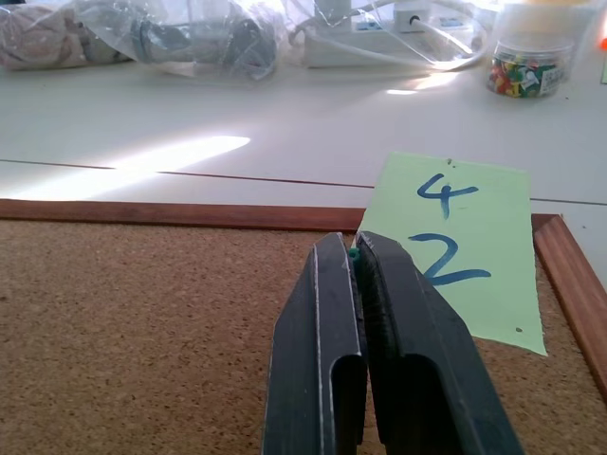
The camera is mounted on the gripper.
Operator: Note to self: check how much farther the surface at 425,196 is from the camera than the light green square sticky note at 454,249. Answer in mm.
Robot: 26 mm
Operator: Which object lies further away from the lens, the surface at 432,229 or the surface at 38,66?
Robot: The surface at 38,66
Operator: From the camera, how far is the wood-framed cork board at 142,321 (mm)?
Robot: 160 mm
Operator: What depth would a depth sensor at the camera report for the surface at 459,183 (mm)?
Robot: 181 mm
